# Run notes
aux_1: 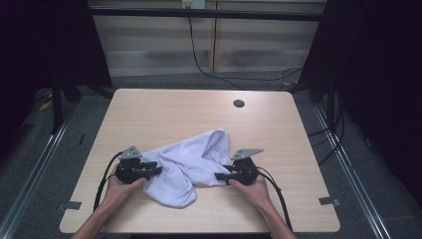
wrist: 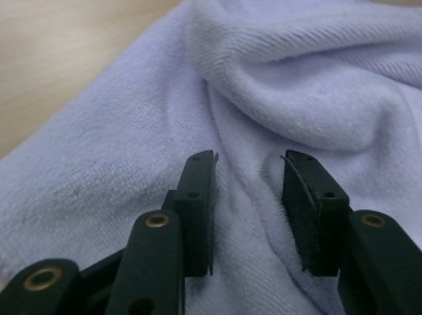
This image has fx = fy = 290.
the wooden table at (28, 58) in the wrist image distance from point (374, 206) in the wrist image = 177 millimetres
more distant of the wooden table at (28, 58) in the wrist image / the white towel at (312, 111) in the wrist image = the wooden table
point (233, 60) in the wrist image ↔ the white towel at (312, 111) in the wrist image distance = 35 millimetres
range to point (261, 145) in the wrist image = 120 millimetres
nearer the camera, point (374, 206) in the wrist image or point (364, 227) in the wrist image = point (364, 227) in the wrist image
